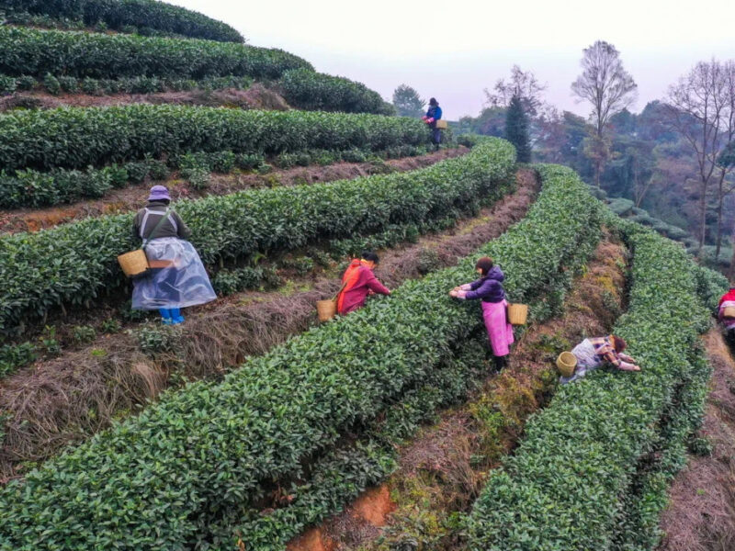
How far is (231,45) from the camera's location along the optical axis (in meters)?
17.9

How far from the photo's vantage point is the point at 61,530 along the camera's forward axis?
3.48 m

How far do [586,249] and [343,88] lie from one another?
1234cm

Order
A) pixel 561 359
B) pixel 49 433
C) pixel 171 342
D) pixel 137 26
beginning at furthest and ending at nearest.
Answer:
pixel 137 26
pixel 561 359
pixel 171 342
pixel 49 433

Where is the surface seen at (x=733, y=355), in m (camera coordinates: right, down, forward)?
(9.32, 2.05, 11.59)

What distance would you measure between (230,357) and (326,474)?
7.48 feet

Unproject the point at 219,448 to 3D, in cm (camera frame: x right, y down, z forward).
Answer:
(-142, 166, 437)

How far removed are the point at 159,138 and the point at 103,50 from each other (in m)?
5.34

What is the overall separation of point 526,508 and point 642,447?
113 inches

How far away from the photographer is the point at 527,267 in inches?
382

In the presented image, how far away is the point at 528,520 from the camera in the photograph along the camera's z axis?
521cm

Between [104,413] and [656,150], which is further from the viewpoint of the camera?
[656,150]

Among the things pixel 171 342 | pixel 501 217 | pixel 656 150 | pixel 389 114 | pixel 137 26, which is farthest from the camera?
pixel 656 150

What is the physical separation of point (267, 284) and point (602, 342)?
607cm

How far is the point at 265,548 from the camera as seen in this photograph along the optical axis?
4.39 m

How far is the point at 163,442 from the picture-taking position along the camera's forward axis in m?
4.27

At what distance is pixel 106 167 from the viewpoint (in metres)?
8.98

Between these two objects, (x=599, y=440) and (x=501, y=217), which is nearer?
(x=599, y=440)

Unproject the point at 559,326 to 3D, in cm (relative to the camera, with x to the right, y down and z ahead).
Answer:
(409, 108, 967)

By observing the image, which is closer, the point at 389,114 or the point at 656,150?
the point at 389,114

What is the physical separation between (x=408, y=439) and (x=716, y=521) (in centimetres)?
468

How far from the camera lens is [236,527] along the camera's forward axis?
4.41m

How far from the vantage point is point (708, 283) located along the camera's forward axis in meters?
14.8
